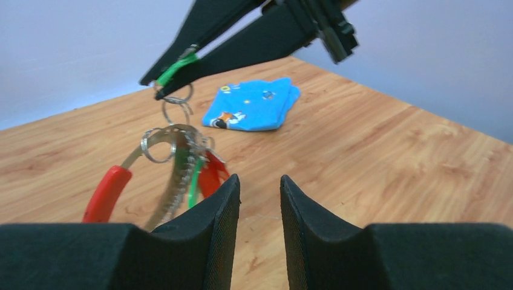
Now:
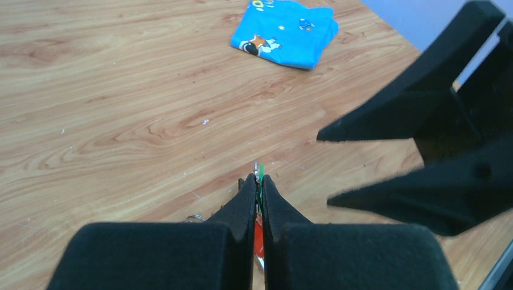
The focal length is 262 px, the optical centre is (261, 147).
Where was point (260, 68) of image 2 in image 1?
[230, 138]
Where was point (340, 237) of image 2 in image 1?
on the gripper
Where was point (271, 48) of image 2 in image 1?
[238, 119]
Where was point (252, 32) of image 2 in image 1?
[221, 111]
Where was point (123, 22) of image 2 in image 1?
[110, 127]
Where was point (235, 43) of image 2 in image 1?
[205, 123]
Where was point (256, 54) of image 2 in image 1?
[225, 127]
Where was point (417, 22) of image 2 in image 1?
[372, 71]
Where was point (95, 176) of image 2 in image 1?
hidden
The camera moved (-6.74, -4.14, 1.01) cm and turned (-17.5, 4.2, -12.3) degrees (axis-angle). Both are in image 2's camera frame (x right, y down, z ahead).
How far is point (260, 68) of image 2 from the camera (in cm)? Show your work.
Match in image 1: (230, 138)
Lens distortion: small
With the camera's turn undone = (230, 138) rotated by (17.5, -4.2, 12.3) degrees = (220, 45)
Parallax in x = 220 - 260 = -40 px
Pixels from centre = 220 - 261 = -41 px
Depth = (focal length * move right - pixels from centre * move ahead) / parallax = (262 * (-6.74) - (-41) * 1.01) / (-40) = (-1765.88 - (-41.41)) / (-40) = -1724.47 / (-40) = 43.1 cm
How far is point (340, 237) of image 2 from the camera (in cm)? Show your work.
Match in image 1: it moves with the camera, so can't triangulate
Depth by eye ~ 3.4 cm
